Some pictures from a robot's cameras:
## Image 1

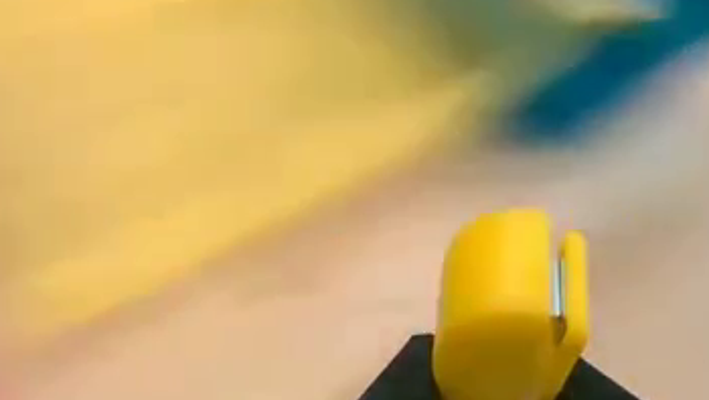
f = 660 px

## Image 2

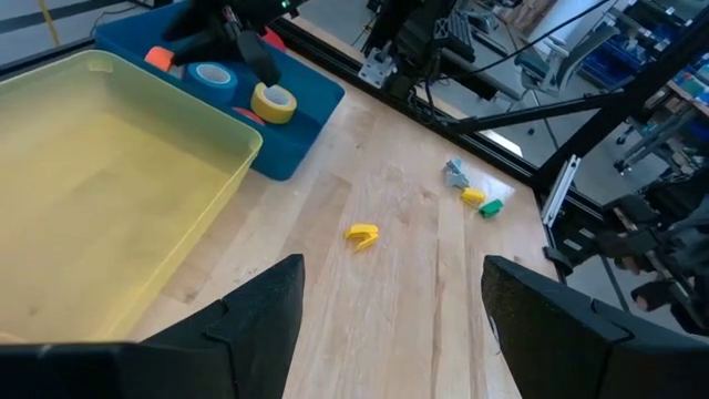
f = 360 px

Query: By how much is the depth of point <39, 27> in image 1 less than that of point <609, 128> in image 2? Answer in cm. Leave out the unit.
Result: 36.9
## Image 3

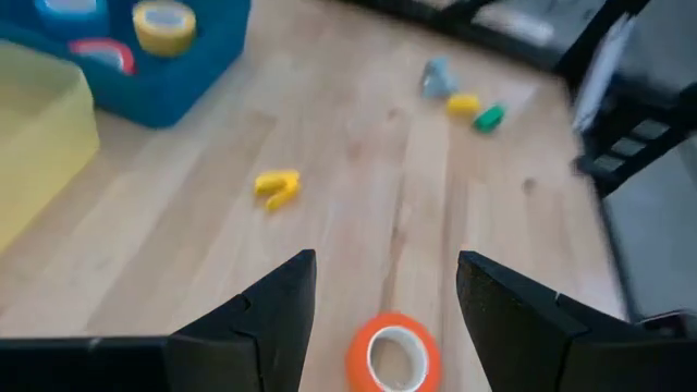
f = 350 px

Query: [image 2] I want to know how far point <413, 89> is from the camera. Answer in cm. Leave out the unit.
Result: 72.2
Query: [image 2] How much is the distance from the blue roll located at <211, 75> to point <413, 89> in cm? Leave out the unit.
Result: 40.2
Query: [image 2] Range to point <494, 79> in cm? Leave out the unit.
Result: 96.3
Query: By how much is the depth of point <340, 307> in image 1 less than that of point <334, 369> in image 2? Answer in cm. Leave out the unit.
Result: 4.3
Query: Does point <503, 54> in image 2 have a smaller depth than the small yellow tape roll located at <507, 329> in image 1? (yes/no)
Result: No.
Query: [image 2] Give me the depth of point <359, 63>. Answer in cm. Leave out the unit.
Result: 74.8
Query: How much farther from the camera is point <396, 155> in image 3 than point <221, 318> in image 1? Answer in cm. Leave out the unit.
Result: 12.5
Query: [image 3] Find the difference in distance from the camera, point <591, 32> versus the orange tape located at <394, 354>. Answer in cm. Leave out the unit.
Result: 24.2
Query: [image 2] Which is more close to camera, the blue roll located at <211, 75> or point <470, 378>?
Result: point <470, 378>
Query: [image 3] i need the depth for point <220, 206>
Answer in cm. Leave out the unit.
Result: 29.5
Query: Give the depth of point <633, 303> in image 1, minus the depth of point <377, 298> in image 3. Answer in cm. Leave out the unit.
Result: 6.2
